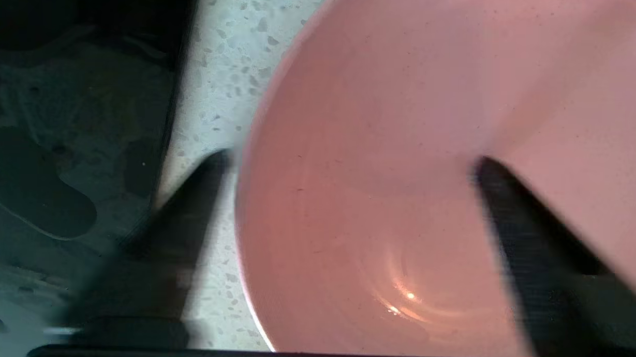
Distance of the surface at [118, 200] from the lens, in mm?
Approx. 126 millimetres.
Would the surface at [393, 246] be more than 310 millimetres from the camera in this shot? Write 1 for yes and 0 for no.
0
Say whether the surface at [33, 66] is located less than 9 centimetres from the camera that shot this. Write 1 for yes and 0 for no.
0
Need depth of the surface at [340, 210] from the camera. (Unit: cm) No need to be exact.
Approx. 13 centimetres.
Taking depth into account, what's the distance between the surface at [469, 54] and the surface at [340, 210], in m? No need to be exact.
Approx. 0.07 metres.
